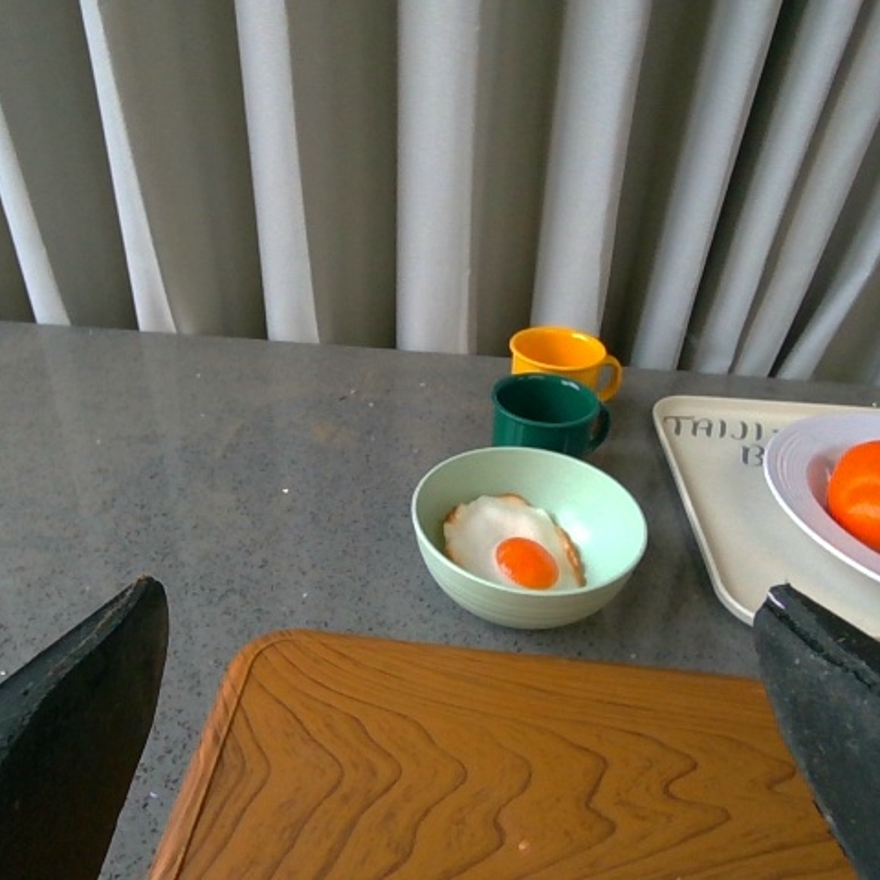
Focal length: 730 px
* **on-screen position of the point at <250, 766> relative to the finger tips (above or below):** below
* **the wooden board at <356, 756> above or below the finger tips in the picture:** below
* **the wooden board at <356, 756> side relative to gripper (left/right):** left
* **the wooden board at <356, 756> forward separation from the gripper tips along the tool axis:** 0.138 m
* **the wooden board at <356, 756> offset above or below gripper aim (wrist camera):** 0.213 m down
